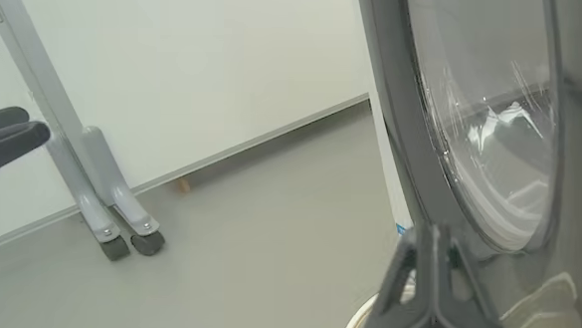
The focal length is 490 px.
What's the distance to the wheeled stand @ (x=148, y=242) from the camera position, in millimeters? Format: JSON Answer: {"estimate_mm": 1153}
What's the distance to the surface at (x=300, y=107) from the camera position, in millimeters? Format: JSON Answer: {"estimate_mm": 1305}
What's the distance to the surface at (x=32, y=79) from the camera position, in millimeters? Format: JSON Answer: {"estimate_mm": 1102}
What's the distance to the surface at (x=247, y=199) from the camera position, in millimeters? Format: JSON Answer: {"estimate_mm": 1293}
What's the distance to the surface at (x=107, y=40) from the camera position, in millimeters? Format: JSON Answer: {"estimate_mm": 1131}
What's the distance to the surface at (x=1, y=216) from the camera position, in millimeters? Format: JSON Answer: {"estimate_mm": 1194}
